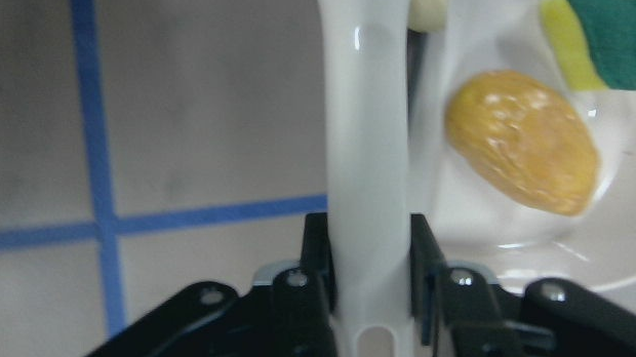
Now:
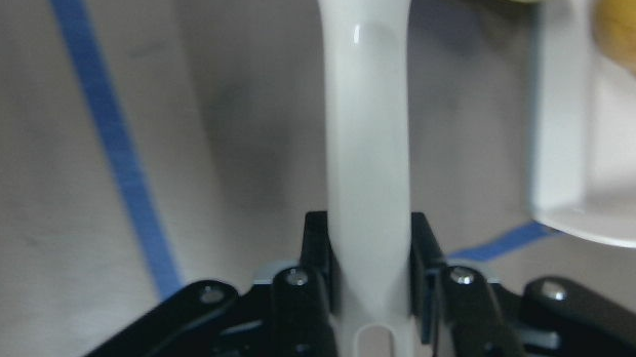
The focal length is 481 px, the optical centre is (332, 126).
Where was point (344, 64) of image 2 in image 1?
moved
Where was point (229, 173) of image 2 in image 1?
[257, 150]
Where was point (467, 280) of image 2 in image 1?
on the gripper
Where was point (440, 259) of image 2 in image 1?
on the gripper
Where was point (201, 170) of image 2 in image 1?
[238, 143]
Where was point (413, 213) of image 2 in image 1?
on the gripper
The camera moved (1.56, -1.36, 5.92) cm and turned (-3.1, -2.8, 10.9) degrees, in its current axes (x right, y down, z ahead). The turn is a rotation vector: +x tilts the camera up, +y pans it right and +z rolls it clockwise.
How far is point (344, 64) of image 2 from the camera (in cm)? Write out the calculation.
In image 1: it moved, so can't triangulate
Depth ≈ 13.4 cm
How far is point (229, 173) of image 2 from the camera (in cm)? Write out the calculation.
In image 1: (257, 150)
Lens distortion: small
Corrected for the turn = (257, 150) rotated by (3.1, 2.8, -10.9) degrees = (284, 135)
Parallax in x = 284 - 229 = 55 px
Pixels from centre = 284 - 332 = -48 px
Depth = (focal length · move right - pixels from centre · move ahead) / parallax = (481 · 1.56 - (-48) · 5.92) / 55 = (750.36 - (-284.16)) / 55 = 1034.52 / 55 = 18.8 cm
